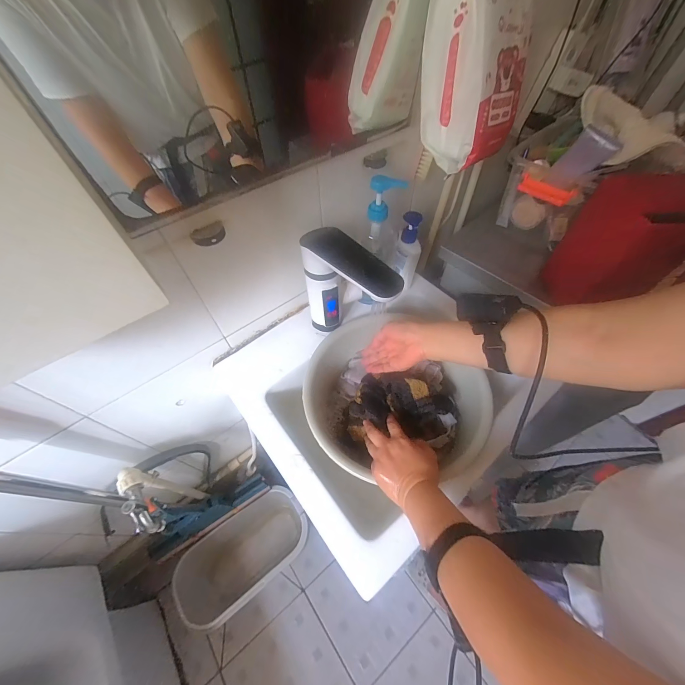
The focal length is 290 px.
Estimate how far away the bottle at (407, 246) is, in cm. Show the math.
Edges: (419, 212), (404, 289)
True size ≈ 16.8 cm
Apparent size = √((419 − 404)² + (289 − 212)²) = 78 px
Depth = focal length × true size / apparent size = 290 × 16.8 / 78 = 62.5 cm
